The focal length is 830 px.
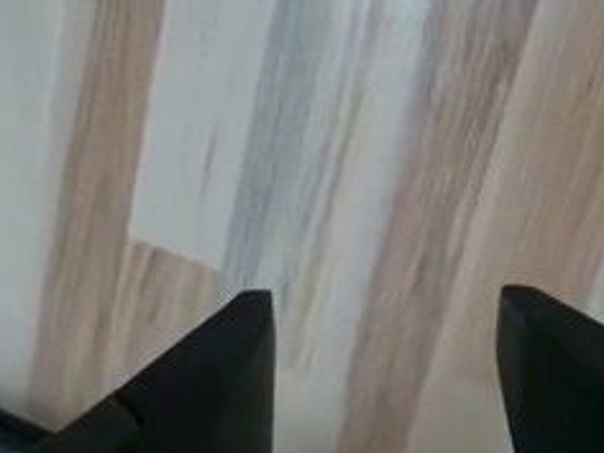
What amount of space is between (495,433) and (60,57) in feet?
0.72

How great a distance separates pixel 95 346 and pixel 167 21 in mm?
142

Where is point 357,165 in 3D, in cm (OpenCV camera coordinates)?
(1.9, -2.2, 29.4)

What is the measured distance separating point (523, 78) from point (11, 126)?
210 mm

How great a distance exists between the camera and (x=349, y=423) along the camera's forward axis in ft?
1.05

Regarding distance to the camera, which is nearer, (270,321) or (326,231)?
(270,321)

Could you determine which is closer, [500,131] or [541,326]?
[541,326]

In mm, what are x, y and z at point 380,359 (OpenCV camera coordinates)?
(29, 49, 309)

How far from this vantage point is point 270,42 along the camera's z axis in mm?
295

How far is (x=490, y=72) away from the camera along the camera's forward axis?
269mm

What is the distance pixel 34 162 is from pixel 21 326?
76mm

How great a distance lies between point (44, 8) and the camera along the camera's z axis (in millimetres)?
327

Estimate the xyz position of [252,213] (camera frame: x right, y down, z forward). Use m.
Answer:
(-0.019, -0.005, 0.314)

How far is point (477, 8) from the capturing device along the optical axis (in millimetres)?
266

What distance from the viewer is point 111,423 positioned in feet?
0.23

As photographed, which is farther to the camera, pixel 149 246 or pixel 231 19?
pixel 149 246

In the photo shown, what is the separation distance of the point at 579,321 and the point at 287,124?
0.21m

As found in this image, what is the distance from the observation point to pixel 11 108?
34.4 centimetres

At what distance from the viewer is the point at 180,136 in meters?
0.32

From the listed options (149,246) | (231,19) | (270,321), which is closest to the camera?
(270,321)

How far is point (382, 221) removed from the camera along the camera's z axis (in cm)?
29.6

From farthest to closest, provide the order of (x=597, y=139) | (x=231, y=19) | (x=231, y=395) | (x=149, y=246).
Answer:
(x=149, y=246) → (x=231, y=19) → (x=597, y=139) → (x=231, y=395)

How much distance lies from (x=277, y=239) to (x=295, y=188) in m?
0.02
